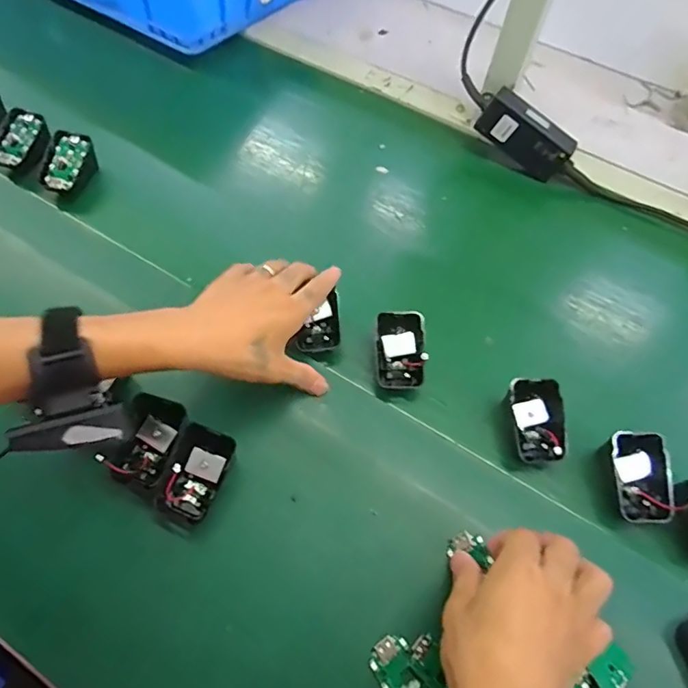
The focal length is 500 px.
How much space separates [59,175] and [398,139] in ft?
1.412

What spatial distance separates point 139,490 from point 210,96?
2.061 ft

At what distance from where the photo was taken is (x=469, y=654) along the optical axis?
0.283m

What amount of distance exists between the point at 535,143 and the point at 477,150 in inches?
3.71

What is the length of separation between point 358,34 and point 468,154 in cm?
27.9

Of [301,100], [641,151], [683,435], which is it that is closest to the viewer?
[683,435]

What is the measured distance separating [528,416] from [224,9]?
2.193ft

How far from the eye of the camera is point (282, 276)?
427 millimetres

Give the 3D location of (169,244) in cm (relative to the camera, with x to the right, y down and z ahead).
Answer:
(-28.6, -16.4, 81.9)

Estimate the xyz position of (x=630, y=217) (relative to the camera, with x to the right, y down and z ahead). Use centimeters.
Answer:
(34.3, -15.1, 59.6)

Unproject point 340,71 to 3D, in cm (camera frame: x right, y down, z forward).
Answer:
(-0.4, -38.9, 71.2)

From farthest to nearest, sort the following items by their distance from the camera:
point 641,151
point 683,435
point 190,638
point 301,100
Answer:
point 301,100 → point 641,151 → point 683,435 → point 190,638

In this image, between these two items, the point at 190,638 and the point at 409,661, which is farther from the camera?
the point at 190,638

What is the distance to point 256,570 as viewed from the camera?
400mm

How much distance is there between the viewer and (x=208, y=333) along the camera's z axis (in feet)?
1.154

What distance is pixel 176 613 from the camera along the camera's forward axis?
38.7 centimetres

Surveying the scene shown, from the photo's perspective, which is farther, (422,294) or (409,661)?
(422,294)

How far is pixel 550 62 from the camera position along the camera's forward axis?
0.738 metres

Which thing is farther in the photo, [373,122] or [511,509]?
[373,122]

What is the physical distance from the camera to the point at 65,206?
55.0 centimetres

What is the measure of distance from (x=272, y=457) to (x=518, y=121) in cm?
47.2

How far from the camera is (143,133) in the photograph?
79.4cm

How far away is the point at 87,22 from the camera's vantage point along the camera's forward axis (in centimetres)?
80.3
